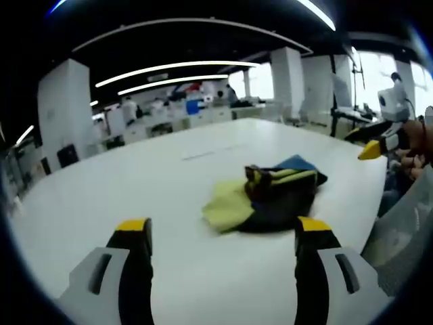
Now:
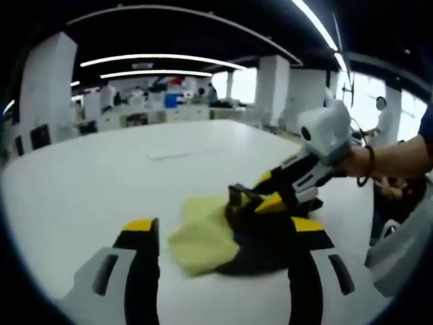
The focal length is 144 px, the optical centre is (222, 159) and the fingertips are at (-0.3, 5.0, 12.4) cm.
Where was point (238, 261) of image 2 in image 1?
[255, 220]
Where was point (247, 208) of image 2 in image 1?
[261, 182]
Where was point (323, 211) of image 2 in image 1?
[329, 185]
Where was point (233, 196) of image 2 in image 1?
[248, 174]
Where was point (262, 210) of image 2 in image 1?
[273, 183]
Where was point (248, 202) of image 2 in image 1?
[260, 177]
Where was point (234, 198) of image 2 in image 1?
[250, 176]
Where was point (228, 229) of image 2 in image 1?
[247, 198]
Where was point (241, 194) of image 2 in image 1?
[254, 172]
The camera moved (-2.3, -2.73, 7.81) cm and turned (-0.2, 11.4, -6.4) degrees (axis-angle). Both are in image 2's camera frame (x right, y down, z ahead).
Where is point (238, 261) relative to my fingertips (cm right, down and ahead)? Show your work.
Match in image 1: (255, 220)
Lens distortion: too large to triangulate
Estimated depth ~ 15.6 cm
Right of the camera ~ 2.2 cm
Down from the camera ~ 13.6 cm
From the fingertips = (right, down, depth) - fingertips = (2.2, 13.6, 15.6) - (-0.3, 5.0, 12.4) = (2.5, 8.6, 3.2) cm
If I closed now, would that point be between the fingertips? no
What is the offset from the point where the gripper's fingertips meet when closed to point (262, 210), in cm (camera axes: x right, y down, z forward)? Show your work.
Match in image 1: (273, 183)
Lens distortion: too large to triangulate
Estimated depth ~ 19.5 cm
Right of the camera ~ 6.0 cm
Down from the camera ~ 7.6 cm
From the fingertips = (right, down, depth) - fingertips = (6.0, 7.6, 19.5) - (-0.3, 5.0, 12.4) = (6.3, 2.6, 7.1) cm
If I closed now, would that point be between the fingertips? no
